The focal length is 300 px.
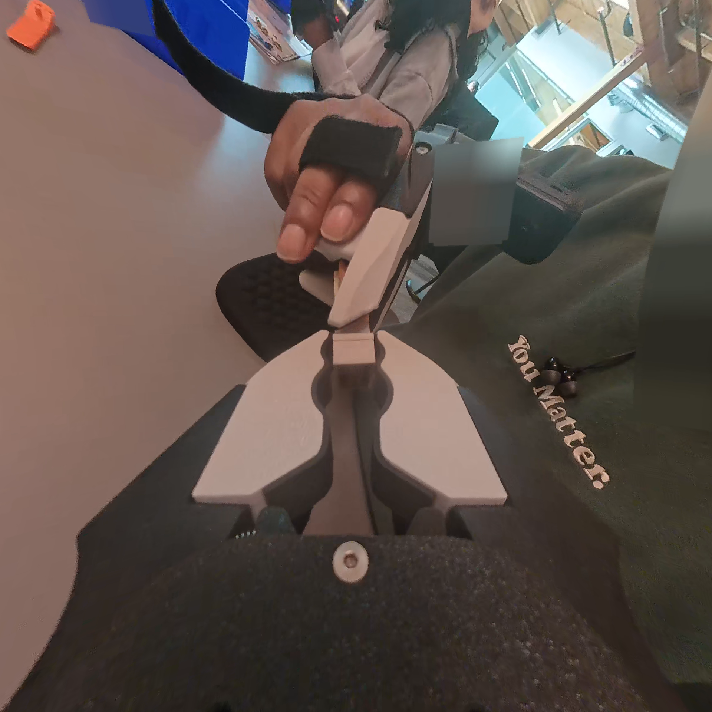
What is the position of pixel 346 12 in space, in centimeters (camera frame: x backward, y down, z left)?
(-80.6, -92.7, 2.5)

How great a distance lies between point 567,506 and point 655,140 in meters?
6.419

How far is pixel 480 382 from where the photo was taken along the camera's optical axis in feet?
0.961

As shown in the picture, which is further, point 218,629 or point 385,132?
point 385,132

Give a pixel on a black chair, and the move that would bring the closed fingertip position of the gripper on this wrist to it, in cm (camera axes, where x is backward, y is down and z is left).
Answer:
[269, 300], offset (-15.7, -4.7, 8.5)

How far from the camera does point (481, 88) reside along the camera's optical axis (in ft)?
15.303

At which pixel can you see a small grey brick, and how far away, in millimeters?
[352,348], 115 millimeters

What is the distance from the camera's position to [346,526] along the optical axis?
26.4 cm

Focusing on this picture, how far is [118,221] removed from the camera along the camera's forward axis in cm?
25.2

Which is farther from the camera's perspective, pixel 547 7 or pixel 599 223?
pixel 547 7

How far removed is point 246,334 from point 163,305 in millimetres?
68

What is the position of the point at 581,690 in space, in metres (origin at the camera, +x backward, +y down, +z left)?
(-0.038, 0.042, -0.028)

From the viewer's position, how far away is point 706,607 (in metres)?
0.175

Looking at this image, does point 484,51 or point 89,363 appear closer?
point 89,363

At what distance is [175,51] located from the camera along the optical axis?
13.9 centimetres

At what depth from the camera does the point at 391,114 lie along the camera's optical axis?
15.6 cm

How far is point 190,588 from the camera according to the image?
0.149 ft

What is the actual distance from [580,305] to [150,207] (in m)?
0.401

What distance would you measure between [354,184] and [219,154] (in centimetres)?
35.5
